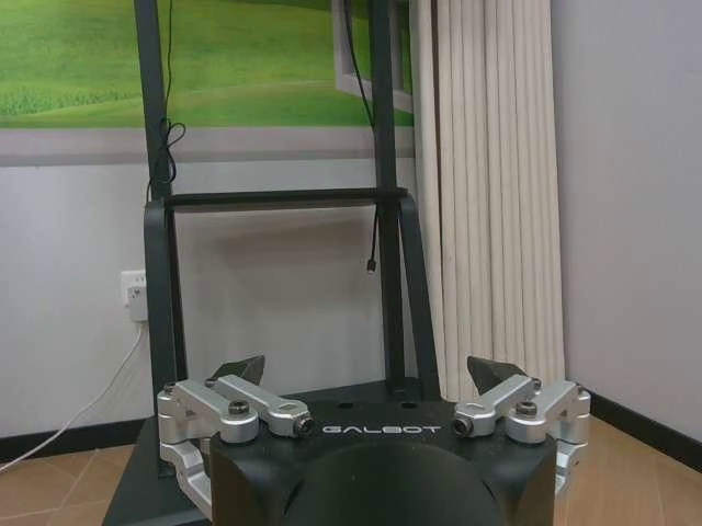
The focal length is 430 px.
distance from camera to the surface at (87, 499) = 85.9cm
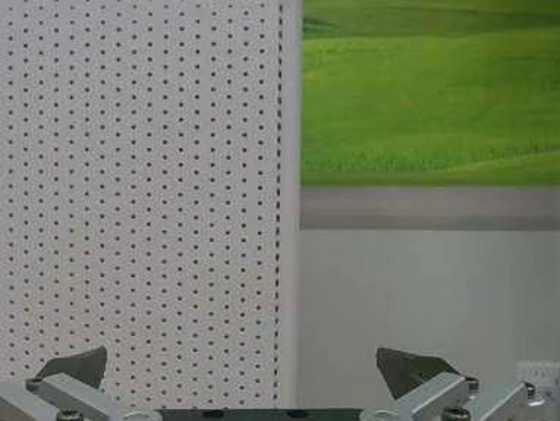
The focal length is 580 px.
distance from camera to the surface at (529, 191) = 116.9cm
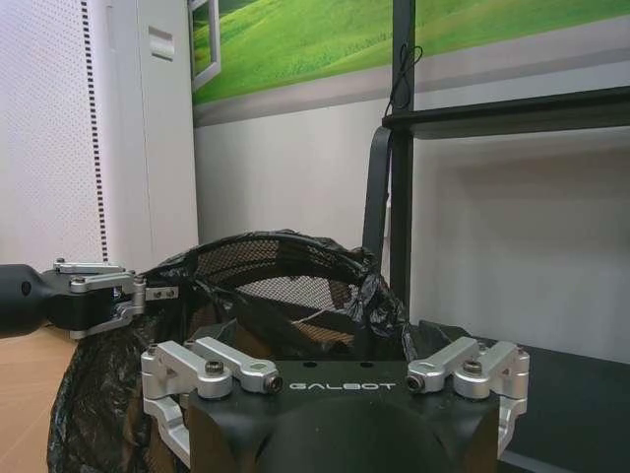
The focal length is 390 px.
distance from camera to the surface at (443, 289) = 101.5cm
